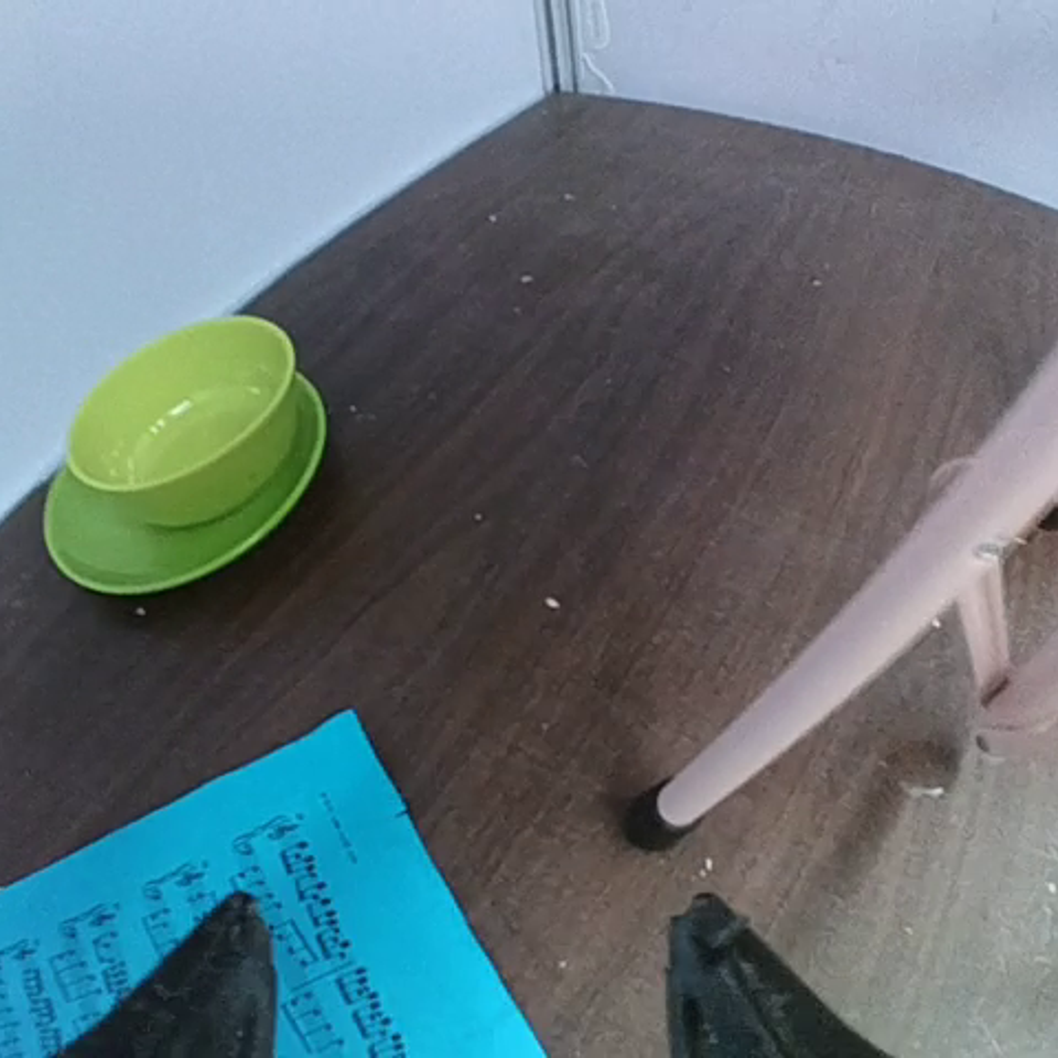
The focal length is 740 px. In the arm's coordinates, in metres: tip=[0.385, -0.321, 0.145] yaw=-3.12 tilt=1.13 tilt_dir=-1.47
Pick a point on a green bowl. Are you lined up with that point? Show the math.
Green bowl: at (184, 430)
Going straight down, the gripper lands at: (543, 1009)
Error right in the image ≈ -0.163 m
Error up in the image ≈ 0.251 m
Image right, in the arm's axes = (cos(yaw), sin(yaw)) = (cos(-3.12), sin(-3.12)) = (-1.000, -0.022)
Image up, in the arm's axes = (-sin(yaw), cos(yaw)) = (0.022, -1.000)
Move = error right × image right + error up × image up = -0.163 × (-1.000, -0.022) + 0.251 × (0.022, -1.000) = (0.169, -0.247) m
Target = tip + move = (0.385, -0.321) + (0.169, -0.247) = (0.554, -0.568) m
Distance to move = √(0.169² + (-0.247)²) = 0.299 m
Lined up (within 0.02 m)? 0.299 ≥ 0.02, so no
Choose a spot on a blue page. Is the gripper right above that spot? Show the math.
Blue page: at (305, 827)
Going straight down, the gripper lands at: (543, 1009)
Error right in the image ≈ -0.079 m
Error up in the image ≈ 0.061 m
Image right, in the arm's axes = (cos(yaw), sin(yaw)) = (cos(-3.12), sin(-3.12)) = (-1.000, -0.022)
Image up, in the arm's axes = (-sin(yaw), cos(yaw)) = (0.022, -1.000)
Move = error right × image right + error up × image up = -0.079 × (-1.000, -0.022) + 0.061 × (0.022, -1.000) = (0.080, -0.059) m
Target = tip + move = (0.385, -0.321) + (0.080, -0.059) = (0.465, -0.380) m
Distance to move = √(0.080² + (-0.059)²) = 0.099 m
Lined up (within 0.02 m)? 0.099 ≥ 0.02, so no
